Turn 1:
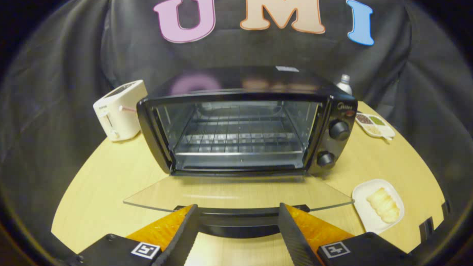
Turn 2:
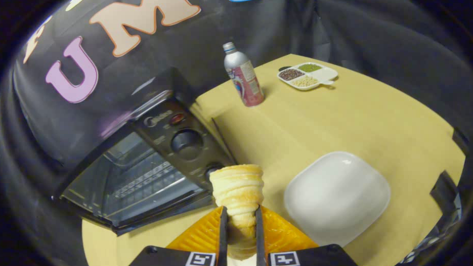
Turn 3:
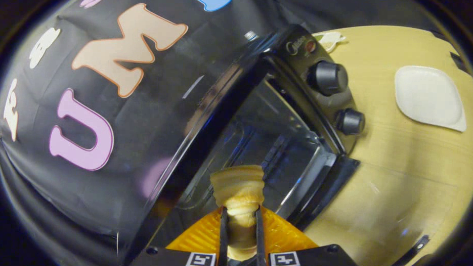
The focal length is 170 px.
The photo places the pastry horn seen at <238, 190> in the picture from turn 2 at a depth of 126 millimeters.
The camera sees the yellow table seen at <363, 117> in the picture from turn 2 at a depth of 273 millimeters.
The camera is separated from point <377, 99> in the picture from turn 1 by 691 millimeters.
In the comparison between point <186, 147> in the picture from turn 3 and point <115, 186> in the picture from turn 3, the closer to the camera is point <186, 147> in the picture from turn 3.
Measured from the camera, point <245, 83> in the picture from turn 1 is 262 millimeters away.
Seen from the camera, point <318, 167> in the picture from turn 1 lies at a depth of 292 millimeters.
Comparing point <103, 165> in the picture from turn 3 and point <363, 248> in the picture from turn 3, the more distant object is point <103, 165> in the picture from turn 3.
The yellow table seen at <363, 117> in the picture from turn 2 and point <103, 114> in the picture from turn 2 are 900 millimeters apart.
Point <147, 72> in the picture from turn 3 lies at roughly 495 millimeters from the camera.
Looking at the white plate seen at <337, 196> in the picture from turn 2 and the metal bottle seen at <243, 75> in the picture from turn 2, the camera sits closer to the white plate.
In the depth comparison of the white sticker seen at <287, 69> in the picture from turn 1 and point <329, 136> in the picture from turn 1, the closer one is point <329, 136> in the picture from turn 1.
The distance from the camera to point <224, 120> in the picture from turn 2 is 434 millimeters.
